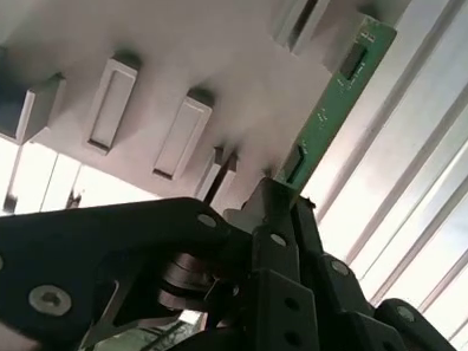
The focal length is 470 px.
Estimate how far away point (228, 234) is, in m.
0.121
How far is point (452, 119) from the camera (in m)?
0.299
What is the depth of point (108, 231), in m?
0.095
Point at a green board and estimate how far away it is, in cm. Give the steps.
Position in the image: (374, 39)
Edge pixels: (291, 185), (381, 24)
Size in pixels = √((381 - 291)² + (185 - 24)²) = 184 px
Actual size ≈ 6.1 cm
Distance from the camera = focal length · actual size / size in pixels = 470 · 6.1 / 184 = 15.6 cm
